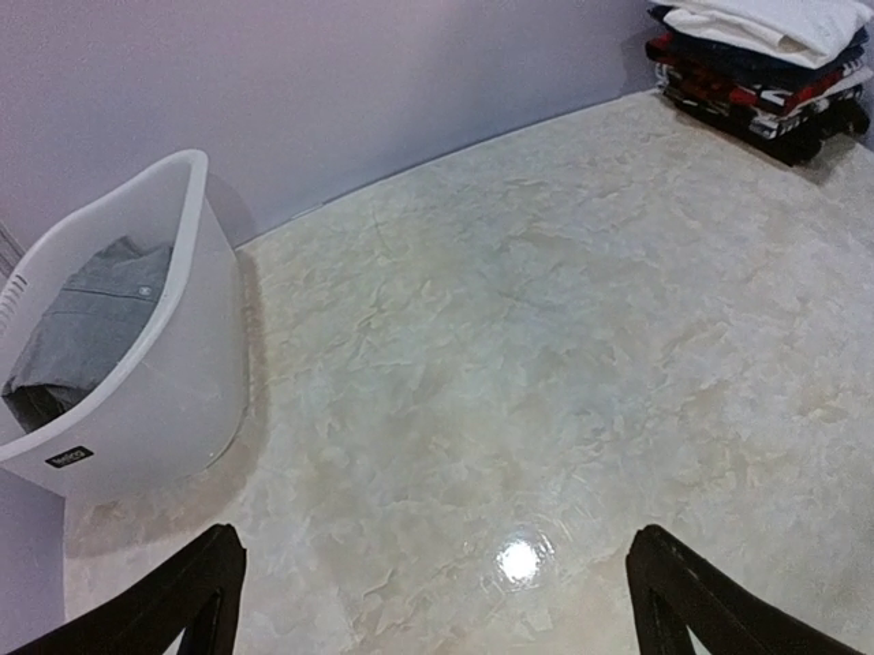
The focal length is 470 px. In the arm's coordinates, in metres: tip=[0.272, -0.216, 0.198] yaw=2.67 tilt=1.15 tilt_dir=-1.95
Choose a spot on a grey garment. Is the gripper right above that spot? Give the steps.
Grey garment: at (101, 310)
Going straight down, the gripper lands at: (495, 617)
Offset right in the picture: about -0.315 m
Offset up in the picture: about 0.204 m
Picture right, in the arm's axes = (cos(yaw), sin(yaw)) = (cos(2.67), sin(2.67)) = (-0.891, 0.454)
Picture up, in the arm's axes = (-sin(yaw), cos(yaw)) = (-0.454, -0.891)
Move = offset right * picture right + offset up * picture up = -0.315 * (-0.891, 0.454) + 0.204 * (-0.454, -0.891) = (0.188, -0.325) m
Goal = tip + move = (0.272, -0.216) + (0.188, -0.325) = (0.460, -0.541) m
Distance to move = sqrt(0.188^2 + (-0.325)^2) = 0.375 m
Lined up (within 0.02 m)? 0.375 >= 0.02, so no
